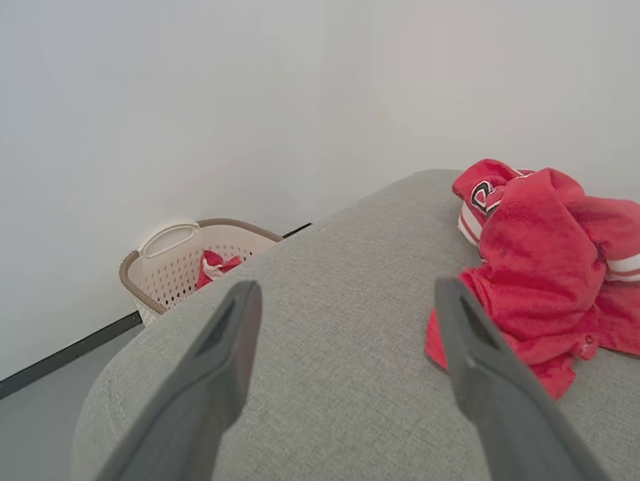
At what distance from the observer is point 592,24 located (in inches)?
20.06

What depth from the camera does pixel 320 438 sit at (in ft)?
0.788

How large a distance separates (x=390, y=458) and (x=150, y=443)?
0.192 meters

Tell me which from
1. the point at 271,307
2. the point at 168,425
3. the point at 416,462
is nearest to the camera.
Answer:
the point at 168,425

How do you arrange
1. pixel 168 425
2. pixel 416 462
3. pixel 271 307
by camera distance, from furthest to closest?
1. pixel 271 307
2. pixel 416 462
3. pixel 168 425

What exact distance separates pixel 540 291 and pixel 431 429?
0.102 m

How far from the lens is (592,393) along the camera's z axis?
0.242 meters

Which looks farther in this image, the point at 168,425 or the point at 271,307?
the point at 271,307

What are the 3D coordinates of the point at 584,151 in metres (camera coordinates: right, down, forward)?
(0.376, -0.126, 0.584)

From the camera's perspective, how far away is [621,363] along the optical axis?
0.832ft

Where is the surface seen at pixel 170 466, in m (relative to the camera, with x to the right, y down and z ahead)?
(-0.022, 0.033, 0.066)

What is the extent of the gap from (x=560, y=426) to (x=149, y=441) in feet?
0.201

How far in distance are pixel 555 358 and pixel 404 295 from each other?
106mm

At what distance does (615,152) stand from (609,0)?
0.644 ft

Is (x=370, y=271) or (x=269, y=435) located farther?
(x=370, y=271)

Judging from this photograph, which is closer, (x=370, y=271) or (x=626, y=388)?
(x=626, y=388)

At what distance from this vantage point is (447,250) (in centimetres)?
35.5

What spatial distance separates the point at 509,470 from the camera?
2.51 inches

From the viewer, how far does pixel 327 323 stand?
0.301 m

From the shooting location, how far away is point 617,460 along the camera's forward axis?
21.3 cm

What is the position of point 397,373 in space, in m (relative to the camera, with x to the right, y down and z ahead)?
(0.047, 0.080, 0.265)

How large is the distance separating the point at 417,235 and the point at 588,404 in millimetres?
182

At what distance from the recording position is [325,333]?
0.966ft
